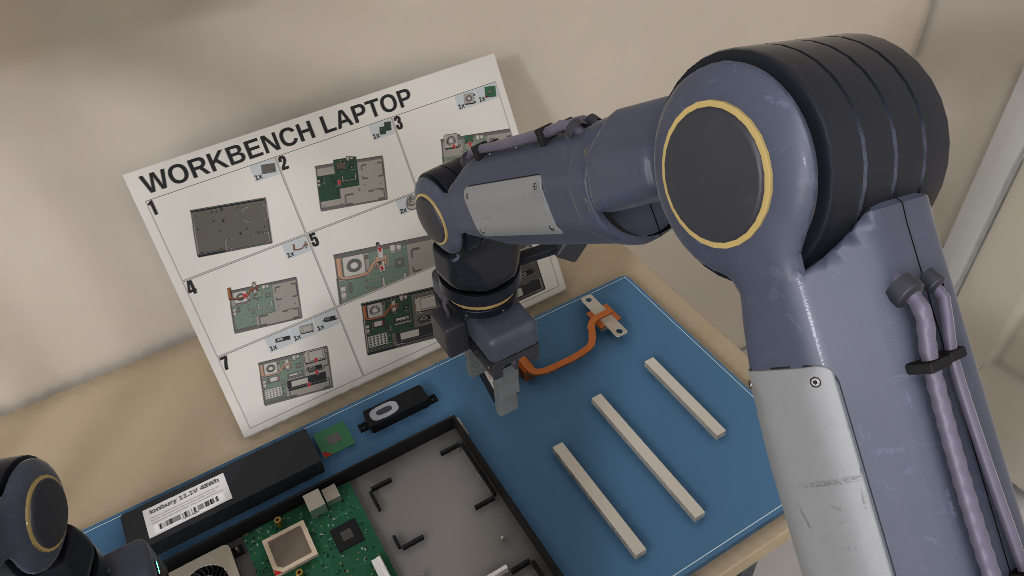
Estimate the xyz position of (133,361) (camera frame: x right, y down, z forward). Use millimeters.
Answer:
(-467, 91, 948)

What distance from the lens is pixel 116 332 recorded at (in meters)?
0.912

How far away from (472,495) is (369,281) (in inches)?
10.57

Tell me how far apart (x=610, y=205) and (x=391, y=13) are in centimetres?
57.1

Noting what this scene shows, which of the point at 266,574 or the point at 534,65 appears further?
the point at 534,65

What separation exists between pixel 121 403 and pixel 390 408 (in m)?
0.324

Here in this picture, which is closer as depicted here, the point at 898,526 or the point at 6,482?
the point at 898,526

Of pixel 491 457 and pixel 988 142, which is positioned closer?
pixel 491 457

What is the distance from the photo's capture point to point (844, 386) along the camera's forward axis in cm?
28.5

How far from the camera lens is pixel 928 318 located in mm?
272

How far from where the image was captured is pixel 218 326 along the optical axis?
31.83 inches

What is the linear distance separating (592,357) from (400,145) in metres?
0.325

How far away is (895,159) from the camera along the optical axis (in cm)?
28.5

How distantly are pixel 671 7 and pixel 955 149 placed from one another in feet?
2.435

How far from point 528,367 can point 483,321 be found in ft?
0.742

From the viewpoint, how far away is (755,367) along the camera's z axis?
12.33 inches

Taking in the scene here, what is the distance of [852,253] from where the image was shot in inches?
11.07

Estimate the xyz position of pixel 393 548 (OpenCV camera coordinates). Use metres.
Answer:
(-0.112, 0.246, 0.725)

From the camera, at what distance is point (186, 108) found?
0.800m

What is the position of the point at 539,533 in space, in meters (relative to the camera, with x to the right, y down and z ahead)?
(0.026, 0.234, 0.731)

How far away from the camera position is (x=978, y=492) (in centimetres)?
28.2

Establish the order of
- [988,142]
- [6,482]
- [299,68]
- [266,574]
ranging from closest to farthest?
[6,482], [266,574], [299,68], [988,142]

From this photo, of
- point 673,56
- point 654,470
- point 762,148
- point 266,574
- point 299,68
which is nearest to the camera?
point 762,148
